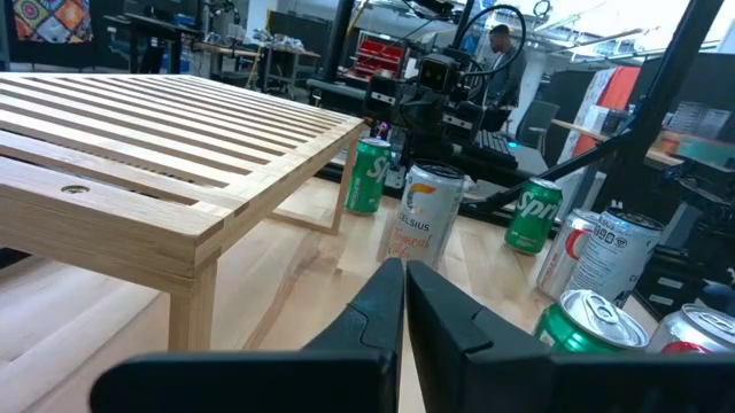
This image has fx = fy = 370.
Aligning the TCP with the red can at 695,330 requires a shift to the right.
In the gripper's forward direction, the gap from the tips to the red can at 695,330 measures 122 mm.
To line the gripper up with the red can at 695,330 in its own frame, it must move 116 mm down.
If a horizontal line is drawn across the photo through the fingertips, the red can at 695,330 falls below it.
